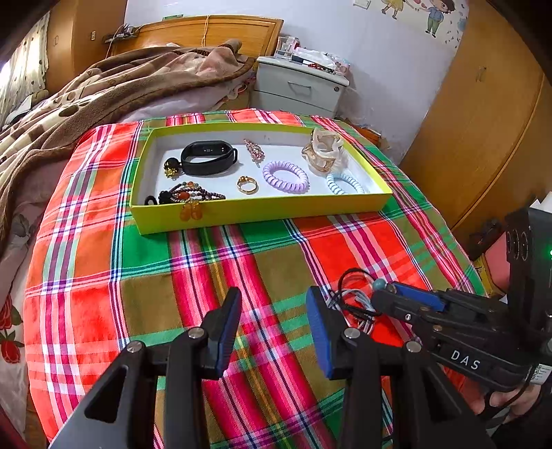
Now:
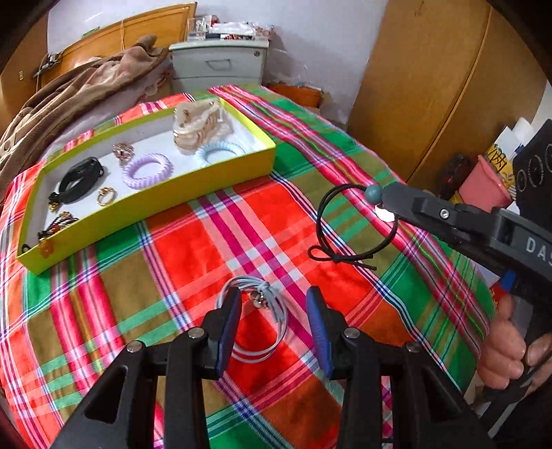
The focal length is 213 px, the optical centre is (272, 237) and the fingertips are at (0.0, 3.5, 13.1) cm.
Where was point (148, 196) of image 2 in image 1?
[299, 201]
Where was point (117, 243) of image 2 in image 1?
[266, 232]
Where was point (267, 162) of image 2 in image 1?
[381, 203]
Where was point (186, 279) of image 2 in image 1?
[337, 277]
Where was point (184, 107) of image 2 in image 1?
[318, 133]
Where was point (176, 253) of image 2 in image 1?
[327, 254]
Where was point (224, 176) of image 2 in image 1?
[353, 204]
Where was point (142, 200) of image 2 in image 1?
[292, 203]
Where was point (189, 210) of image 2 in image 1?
[329, 223]
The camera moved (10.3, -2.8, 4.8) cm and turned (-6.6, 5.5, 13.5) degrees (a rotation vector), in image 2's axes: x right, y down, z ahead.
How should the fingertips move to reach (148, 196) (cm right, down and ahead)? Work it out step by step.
Same point in image 1: (299, 201)
Lens distortion: too large to triangulate
Depth by eye ≈ 14.3 cm
Right of the camera ≈ -9.7 cm
Down from the camera ≈ -3.2 cm
Offset = (right, down, depth) - fingertips = (-9.7, -3.2, 14.3) - (0.0, 3.5, 13.1) = (-9.7, -6.7, 1.2) cm
Between the fingers? no
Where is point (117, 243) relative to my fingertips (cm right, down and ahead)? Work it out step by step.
Same point in image 1: (266, 232)
Lens distortion: too large to triangulate
Depth by eye ≈ 14.1 cm
Right of the camera ≈ -12.8 cm
Down from the camera ≈ 0.5 cm
Offset = (right, down, depth) - fingertips = (-12.8, 0.5, 14.1) - (0.0, 3.5, 13.1) = (-12.8, -3.0, 1.0) cm
Between the fingers? no
